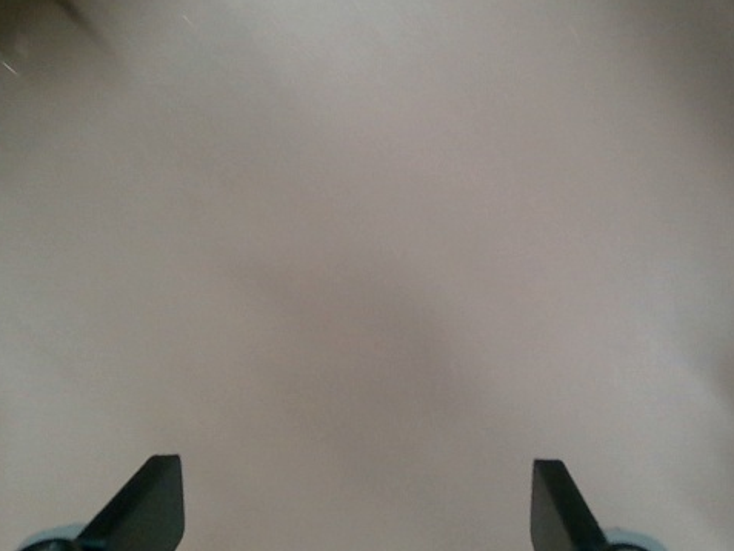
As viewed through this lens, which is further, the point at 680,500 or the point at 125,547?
the point at 680,500

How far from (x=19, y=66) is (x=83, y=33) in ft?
0.223

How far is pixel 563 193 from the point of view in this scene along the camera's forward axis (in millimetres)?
545

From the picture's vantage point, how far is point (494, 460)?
23.99 inches

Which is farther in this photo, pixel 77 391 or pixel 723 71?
pixel 77 391

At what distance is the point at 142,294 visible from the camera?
0.590 metres

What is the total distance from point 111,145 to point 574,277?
17.81 inches

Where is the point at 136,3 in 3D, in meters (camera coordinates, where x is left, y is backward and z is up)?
(0.204, -0.529, 0.241)

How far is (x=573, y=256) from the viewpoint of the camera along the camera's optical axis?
55.8 cm

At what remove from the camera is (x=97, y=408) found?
2.034 ft

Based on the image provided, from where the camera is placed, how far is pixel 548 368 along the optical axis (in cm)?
58.4

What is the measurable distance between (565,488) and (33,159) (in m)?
0.583

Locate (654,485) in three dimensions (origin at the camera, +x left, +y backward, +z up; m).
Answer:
(-0.300, -0.607, -0.219)

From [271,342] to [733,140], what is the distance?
47.7cm

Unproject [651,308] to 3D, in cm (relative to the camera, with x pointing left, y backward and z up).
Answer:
(-27.8, -56.5, -3.2)

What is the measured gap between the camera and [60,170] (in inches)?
22.31

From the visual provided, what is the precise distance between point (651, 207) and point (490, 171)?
15.7 centimetres

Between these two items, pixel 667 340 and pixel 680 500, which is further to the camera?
pixel 680 500

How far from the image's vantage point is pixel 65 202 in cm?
57.3

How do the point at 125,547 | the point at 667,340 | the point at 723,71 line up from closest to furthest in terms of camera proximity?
the point at 125,547 < the point at 723,71 < the point at 667,340

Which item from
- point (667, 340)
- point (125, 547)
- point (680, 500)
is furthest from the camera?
point (680, 500)

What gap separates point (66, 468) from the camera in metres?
0.637
